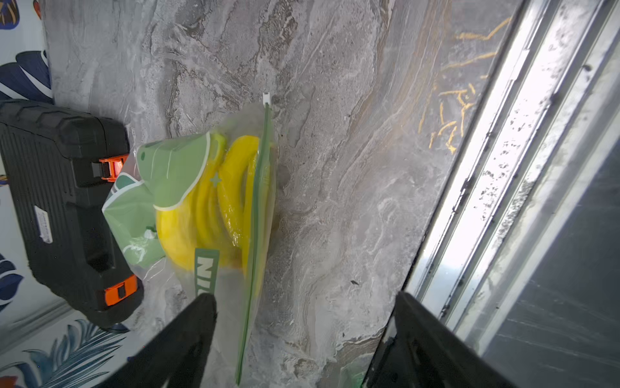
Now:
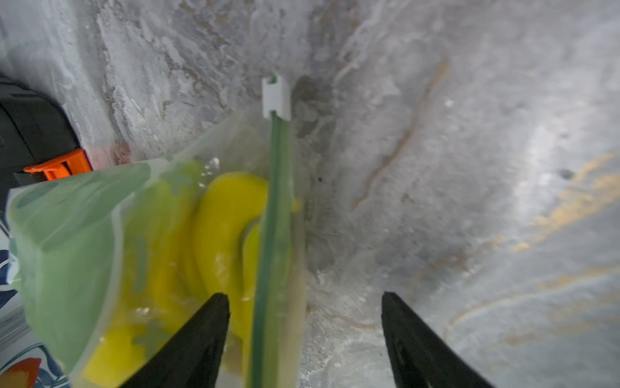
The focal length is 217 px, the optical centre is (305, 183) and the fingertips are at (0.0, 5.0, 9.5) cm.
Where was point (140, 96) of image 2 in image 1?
[193, 111]
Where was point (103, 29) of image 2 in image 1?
[180, 81]
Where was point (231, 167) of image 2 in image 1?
[241, 134]
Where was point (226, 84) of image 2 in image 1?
[242, 101]
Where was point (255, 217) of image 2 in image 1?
[254, 153]
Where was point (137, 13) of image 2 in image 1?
[202, 75]
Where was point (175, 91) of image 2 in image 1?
[215, 107]
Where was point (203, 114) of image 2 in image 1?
[229, 116]
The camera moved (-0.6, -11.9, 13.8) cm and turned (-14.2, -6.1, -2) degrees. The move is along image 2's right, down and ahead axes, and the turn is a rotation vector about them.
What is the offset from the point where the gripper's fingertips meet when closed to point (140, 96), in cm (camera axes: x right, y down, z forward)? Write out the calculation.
Match in image 1: (193, 111)
Lens distortion: small
Corrected for the turn = (193, 111) rotated by (14.2, 6.1, 2) degrees = (213, 46)
Disparity in x = 213 - 140 = 73 px
Pixels from centre = 213 - 305 = -92 px
Depth = (focal length * move right - pixels from centre * move ahead) / disparity = (217 * (-0.6) - (-92) * 13.8) / 73 = (-130.2 - (-1269.6)) / 73 = 1139.4 / 73 = 15.6 cm
Right of the camera: about -11.8 cm
Down from the camera: about -5.9 cm
Offset = (right, down, depth) - fingertips = (-11.8, -5.9, 15.6) - (0.0, 5.0, 9.5) = (-11.8, -10.9, 6.1) cm
Between the fingers? no
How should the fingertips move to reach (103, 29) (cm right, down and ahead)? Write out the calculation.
Match in image 1: (180, 81)
Lens distortion: small
Corrected for the turn = (180, 81) rotated by (14.2, 6.1, 2) degrees = (197, 9)
Disparity in x = 197 - 103 = 94 px
Pixels from centre = 197 - 305 = -108 px
Depth = (focal length * move right - pixels from centre * move ahead) / disparity = (217 * (-0.6) - (-108) * 13.8) / 94 = (-130.2 - (-1490.4)) / 94 = 1360.2 / 94 = 14.5 cm
Right of the camera: about -13.6 cm
Down from the camera: about -9.7 cm
Offset = (right, down, depth) - fingertips = (-13.6, -9.7, 14.5) - (0.0, 5.0, 9.5) = (-13.6, -14.7, 5.0) cm
Between the fingers? no
